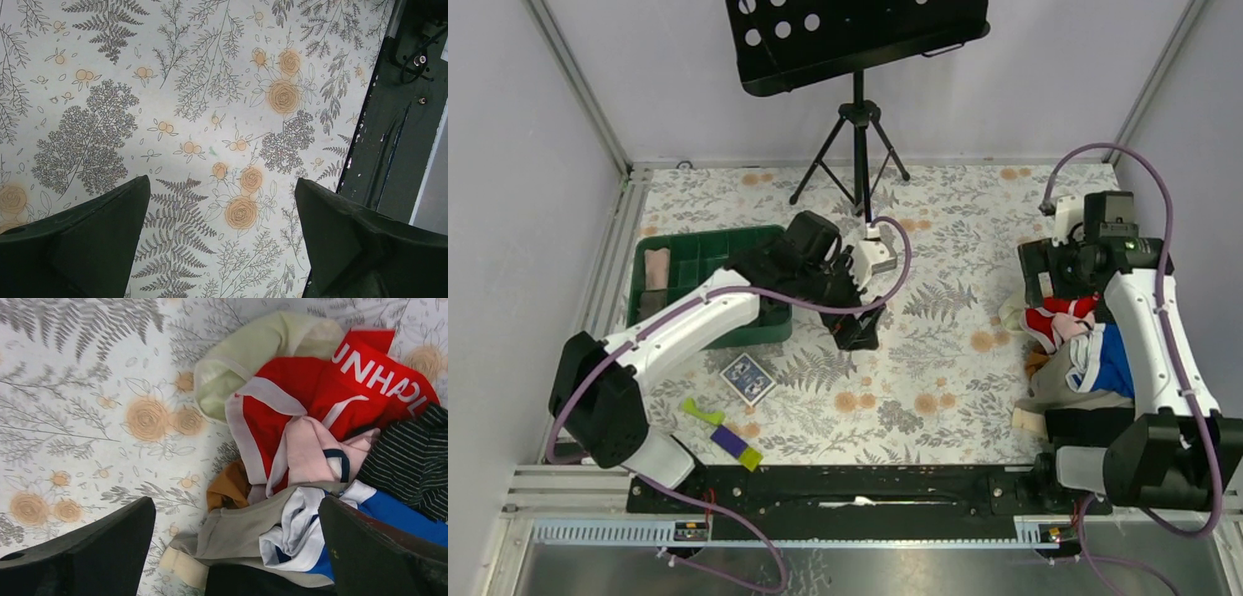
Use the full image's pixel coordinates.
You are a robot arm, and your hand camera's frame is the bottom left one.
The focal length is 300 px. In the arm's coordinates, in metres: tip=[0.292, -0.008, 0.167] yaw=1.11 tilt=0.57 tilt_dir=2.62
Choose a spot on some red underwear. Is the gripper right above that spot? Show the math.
Red underwear: pixel (288, 400)
Where the gripper would land: (233, 438)
Offset right in the image ≈ 0.052 m
Offset up in the image ≈ 0.037 m
Image right, in the arm's axes = (cos(yaw), sin(yaw)) = (cos(1.11), sin(1.11)) = (0.445, 0.896)
Image up, in the arm's axes = (-sin(yaw), cos(yaw)) = (-0.896, 0.445)
Move = offset right × image right + offset up × image up = 0.052 × (0.445, 0.896) + 0.037 × (-0.896, 0.445) = (-0.010, 0.063) m
New position = tip + move = (0.292, -0.008) + (-0.010, 0.063) = (0.282, 0.055) m
Length of the move = √((-0.010)² + 0.063²) = 0.064 m
Lined up (within 0.02 m)? 0.064 ≥ 0.02, so no
